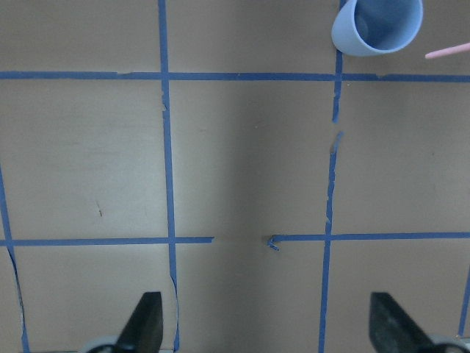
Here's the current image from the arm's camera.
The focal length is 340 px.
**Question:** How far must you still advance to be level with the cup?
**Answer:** 33.1 centimeters.

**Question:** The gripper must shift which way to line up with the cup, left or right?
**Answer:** Right.

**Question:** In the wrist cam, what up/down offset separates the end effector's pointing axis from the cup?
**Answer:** Up: 22.6 centimeters.

